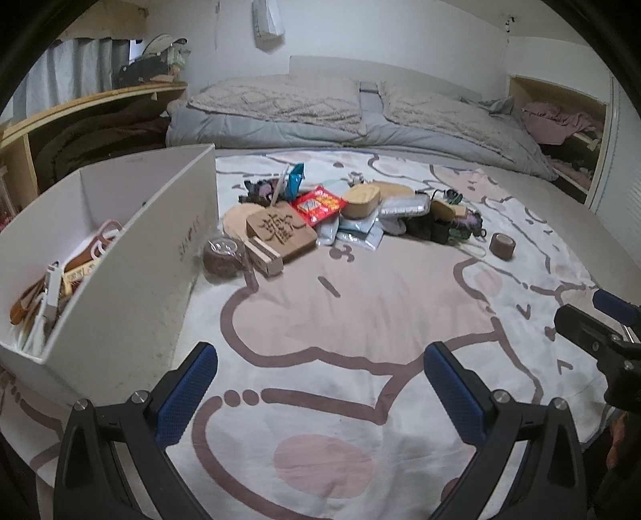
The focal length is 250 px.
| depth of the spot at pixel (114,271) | 3.8 in. |
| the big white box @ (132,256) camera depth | 4.6 in. |
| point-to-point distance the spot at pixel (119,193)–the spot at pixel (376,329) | 15.9 in. |
